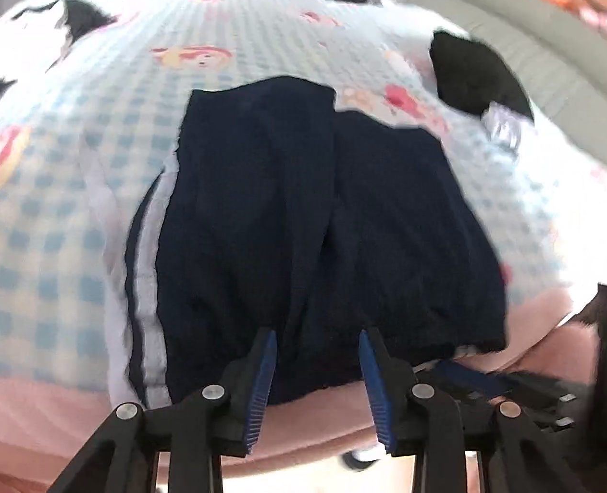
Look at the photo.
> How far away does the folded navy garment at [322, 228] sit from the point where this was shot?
Close to 6.6 inches.
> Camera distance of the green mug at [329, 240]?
I can't find the green mug in this picture.
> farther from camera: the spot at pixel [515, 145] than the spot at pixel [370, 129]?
yes
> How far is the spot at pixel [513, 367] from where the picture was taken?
It's about 7.5 inches away.
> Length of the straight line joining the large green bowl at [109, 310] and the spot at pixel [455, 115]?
I can't see the large green bowl here.
